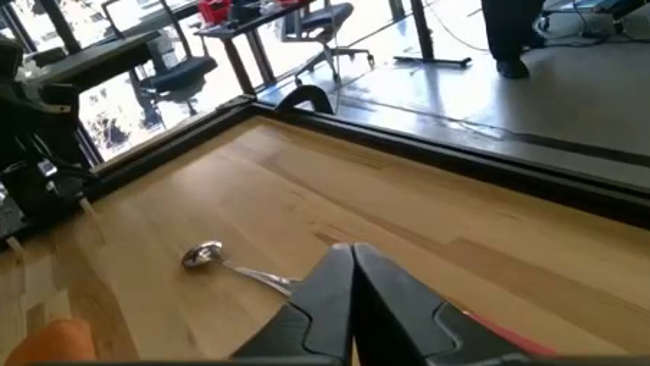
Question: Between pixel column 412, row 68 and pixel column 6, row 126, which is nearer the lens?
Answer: pixel column 6, row 126

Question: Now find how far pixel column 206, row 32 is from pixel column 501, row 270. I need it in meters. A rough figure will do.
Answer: 2.74

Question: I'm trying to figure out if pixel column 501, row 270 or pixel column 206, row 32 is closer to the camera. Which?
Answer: pixel column 501, row 270

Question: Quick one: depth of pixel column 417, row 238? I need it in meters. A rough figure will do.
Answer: 0.39

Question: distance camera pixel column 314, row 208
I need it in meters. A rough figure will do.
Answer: 0.49

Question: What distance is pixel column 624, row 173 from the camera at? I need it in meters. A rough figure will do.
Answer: 1.76

